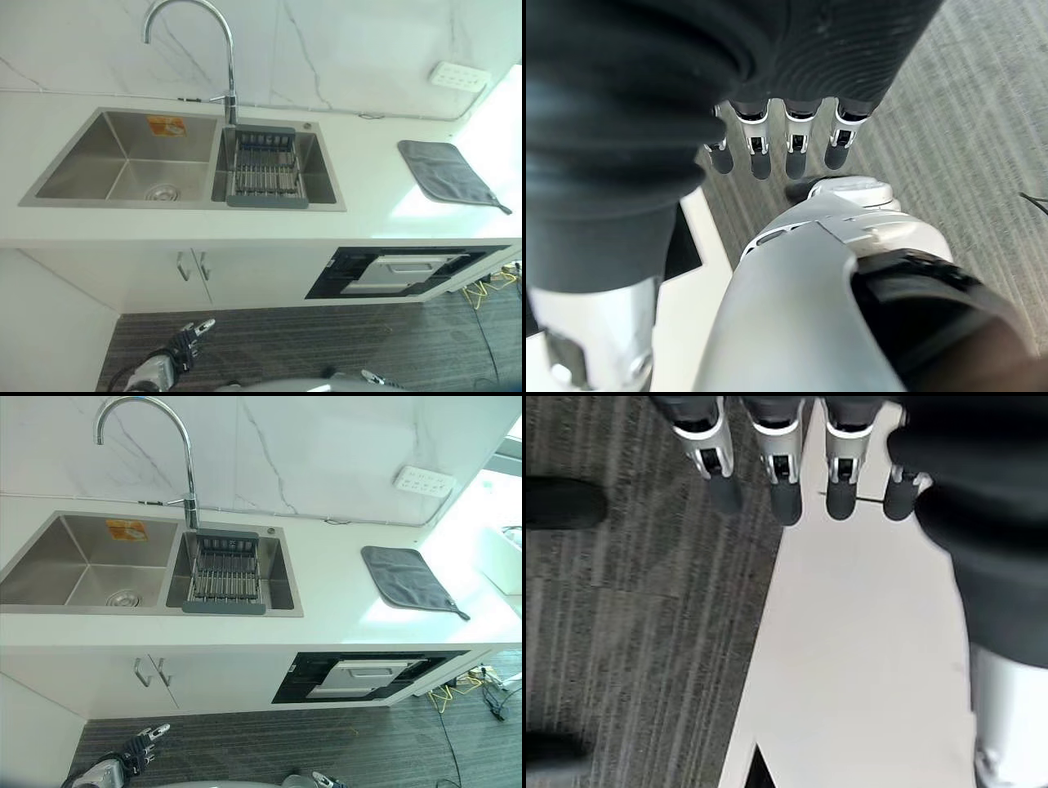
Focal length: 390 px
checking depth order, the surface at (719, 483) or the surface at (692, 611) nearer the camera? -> The surface at (719, 483).
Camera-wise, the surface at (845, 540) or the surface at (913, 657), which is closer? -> The surface at (913, 657).
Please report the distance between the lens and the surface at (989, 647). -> 2.1 inches.
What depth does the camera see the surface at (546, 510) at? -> 21.8 inches.
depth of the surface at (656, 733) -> 27.7 inches.
